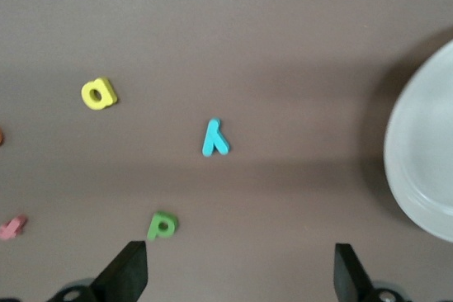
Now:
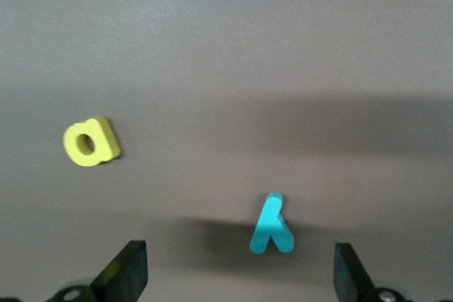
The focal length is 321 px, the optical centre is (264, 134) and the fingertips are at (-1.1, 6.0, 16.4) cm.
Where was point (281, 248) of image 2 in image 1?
[221, 151]
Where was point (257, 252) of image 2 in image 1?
[206, 155]
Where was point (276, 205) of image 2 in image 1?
[216, 125]
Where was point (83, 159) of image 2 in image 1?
[94, 105]
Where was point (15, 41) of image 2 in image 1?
[42, 32]
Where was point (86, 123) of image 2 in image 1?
[94, 82]
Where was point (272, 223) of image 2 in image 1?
[214, 136]
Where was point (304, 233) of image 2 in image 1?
[235, 142]
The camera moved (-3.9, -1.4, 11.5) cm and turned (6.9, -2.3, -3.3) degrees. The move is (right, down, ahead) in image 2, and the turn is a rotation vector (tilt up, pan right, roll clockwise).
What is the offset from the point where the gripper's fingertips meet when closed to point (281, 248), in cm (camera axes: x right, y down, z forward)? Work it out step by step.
In image 1: (221, 151)
Lens distortion: small
Corrected for the turn = (221, 151) rotated by (-6.9, 2.3, 3.3) degrees = (232, 188)
Parallax in y = 188 - 248 = -60 px
Pixels from centre = 188 - 134 = 54 px
Depth = (focal length * move down - pixels from centre * move ahead) / parallax = (321 * (-1.4) - 54 * 11.5) / (-60) = (-449.4 - 621) / (-60) = -1070.4 / (-60) = 17.8 cm
Right of the camera = (x - centre x) * depth / focal length = (281 - 264) * 17.8 / 321 = 0.9 cm
Down from the camera = (y - centre y) * depth / focal length = (248 - 134) * 17.8 / 321 = 6.3 cm
From the fingertips = (right, down, depth) - fingertips = (0.9, 6.3, 17.8) - (-1.1, 6.0, 16.4) = (2.0, 0.3, 1.4) cm
Is that point where the fingertips would close? maybe
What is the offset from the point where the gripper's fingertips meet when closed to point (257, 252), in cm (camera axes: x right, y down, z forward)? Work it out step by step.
In image 1: (206, 155)
Lens distortion: small
Corrected for the turn = (206, 155) rotated by (-6.9, 2.3, 3.3) degrees = (216, 191)
Parallax in y = 191 - 252 = -61 px
Pixels from centre = 191 - 134 = 57 px
Depth = (focal length * move down - pixels from centre * move ahead) / parallax = (321 * (-1.4) - 57 * 11.5) / (-61) = (-449.4 - 655.5) / (-61) = -1104.9 / (-61) = 18.1 cm
Right of the camera = (x - centre x) * depth / focal length = (257 - 264) * 18.1 / 321 = -0.4 cm
Down from the camera = (y - centre y) * depth / focal length = (252 - 134) * 18.1 / 321 = 6.7 cm
From the fingertips = (right, down, depth) - fingertips = (-0.4, 6.7, 18.1) - (-1.1, 6.0, 16.4) = (0.7, 0.7, 1.7) cm
Is that point where the fingertips would close? no
